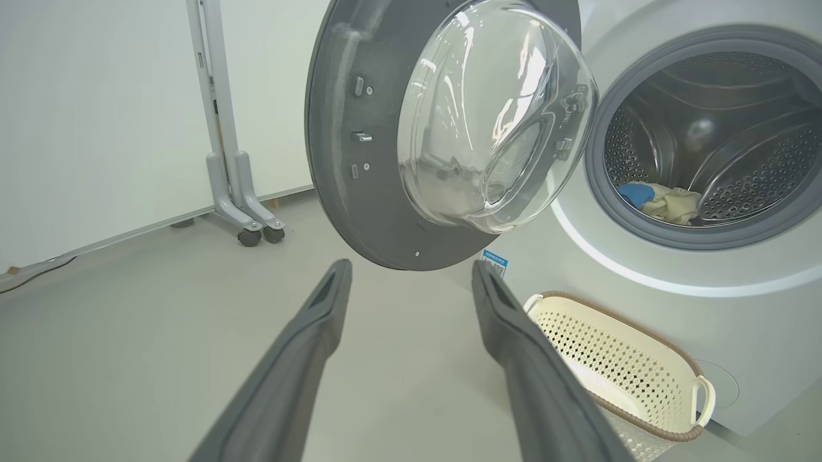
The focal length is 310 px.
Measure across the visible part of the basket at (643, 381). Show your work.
Physical size ≈ 28.5 cm
Opposite edges: (582, 299), (688, 441)
Size in pixels = √((688 - 582)² + (441 - 299)²) = 177 px
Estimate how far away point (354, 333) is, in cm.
69.8
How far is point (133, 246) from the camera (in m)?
0.90
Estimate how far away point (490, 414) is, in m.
0.56
